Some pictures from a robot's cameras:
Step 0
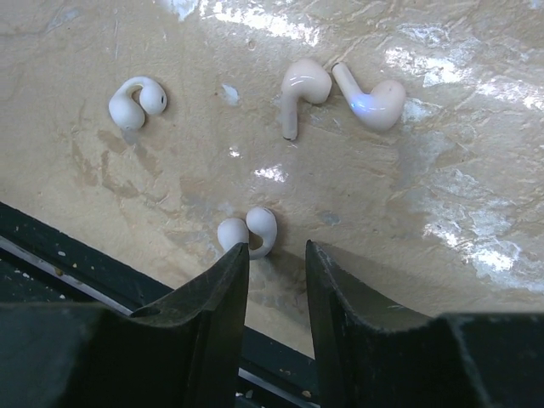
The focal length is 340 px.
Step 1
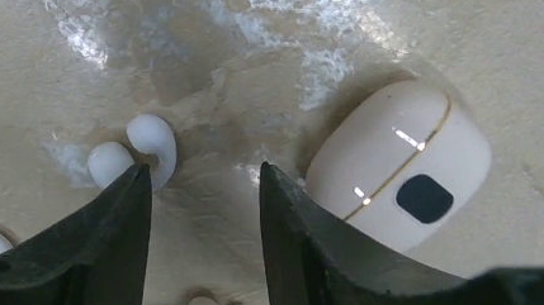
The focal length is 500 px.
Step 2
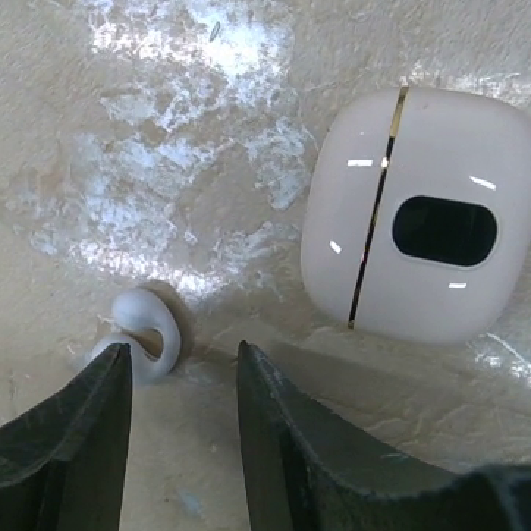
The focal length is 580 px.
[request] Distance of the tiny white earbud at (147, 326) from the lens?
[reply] 16.7 cm
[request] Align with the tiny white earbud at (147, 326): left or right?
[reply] left
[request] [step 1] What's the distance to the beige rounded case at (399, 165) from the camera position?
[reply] 14.2 cm
